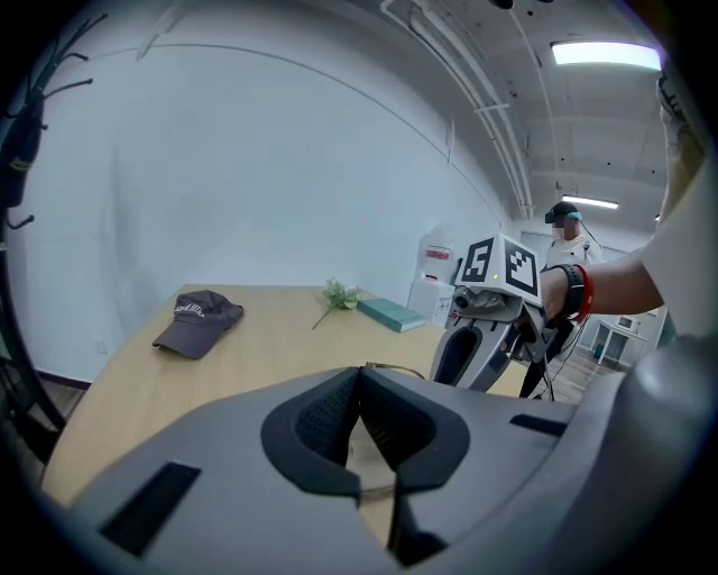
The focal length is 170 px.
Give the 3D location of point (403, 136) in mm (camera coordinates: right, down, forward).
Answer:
(388, -1362, 1221)

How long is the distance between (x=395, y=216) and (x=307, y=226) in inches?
30.21

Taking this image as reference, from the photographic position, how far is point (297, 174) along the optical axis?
2.903ft

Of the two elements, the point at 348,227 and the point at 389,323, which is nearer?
the point at 389,323

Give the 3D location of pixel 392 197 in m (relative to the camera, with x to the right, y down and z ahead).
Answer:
(0.264, -0.748, 1.314)

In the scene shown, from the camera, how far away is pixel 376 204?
49.16 inches

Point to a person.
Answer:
(568, 230)

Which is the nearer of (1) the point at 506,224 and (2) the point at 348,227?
(2) the point at 348,227

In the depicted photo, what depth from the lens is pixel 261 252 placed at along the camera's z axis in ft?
2.904

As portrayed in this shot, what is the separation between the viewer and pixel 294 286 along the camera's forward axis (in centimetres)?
99.4

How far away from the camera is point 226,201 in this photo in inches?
27.84

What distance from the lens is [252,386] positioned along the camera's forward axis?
25.0cm

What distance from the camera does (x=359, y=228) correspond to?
3.989ft

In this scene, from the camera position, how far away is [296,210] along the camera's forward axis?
941 millimetres

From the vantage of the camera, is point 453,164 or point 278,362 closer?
point 278,362

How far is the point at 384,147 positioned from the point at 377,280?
3.667ft

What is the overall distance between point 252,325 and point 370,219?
3.573ft

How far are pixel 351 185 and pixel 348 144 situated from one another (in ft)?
1.031
